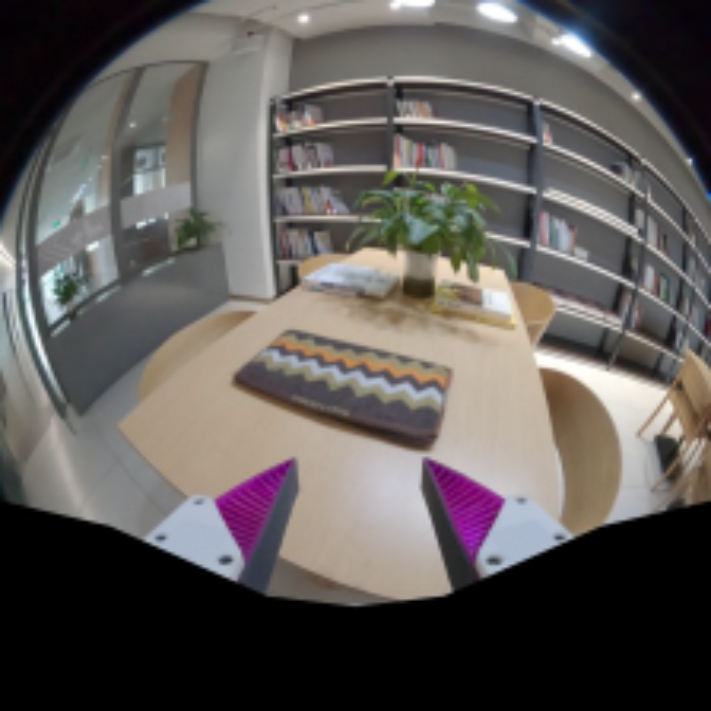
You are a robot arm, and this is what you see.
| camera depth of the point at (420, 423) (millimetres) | 349 |
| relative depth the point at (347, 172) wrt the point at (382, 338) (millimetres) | 1407 |
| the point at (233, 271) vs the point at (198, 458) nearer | point at (198, 458) |
